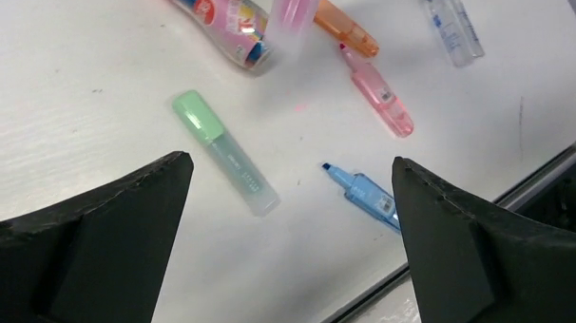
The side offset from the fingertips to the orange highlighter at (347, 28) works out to 5 centimeters to the right.
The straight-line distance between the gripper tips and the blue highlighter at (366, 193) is 20 centimeters.
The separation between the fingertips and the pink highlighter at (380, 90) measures 24 centimeters.
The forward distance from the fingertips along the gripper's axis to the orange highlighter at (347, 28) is 23 centimeters.
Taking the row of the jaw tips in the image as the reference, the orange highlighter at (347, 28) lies above it.
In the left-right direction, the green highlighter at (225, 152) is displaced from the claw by 6 centimeters to the left.
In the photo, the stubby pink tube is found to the left of the gripper.
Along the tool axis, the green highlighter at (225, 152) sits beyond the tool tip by 9 centimeters.
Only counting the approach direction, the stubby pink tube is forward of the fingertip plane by 18 centimeters.
